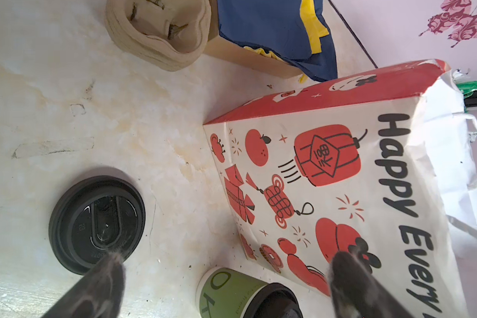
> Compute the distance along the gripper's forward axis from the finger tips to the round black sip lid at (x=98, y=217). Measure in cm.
13 cm.
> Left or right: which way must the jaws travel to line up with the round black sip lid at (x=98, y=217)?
Left.
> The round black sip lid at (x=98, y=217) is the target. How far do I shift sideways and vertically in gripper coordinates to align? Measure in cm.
12 cm to the left and 10 cm down.
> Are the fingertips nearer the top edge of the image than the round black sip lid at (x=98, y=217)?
No.
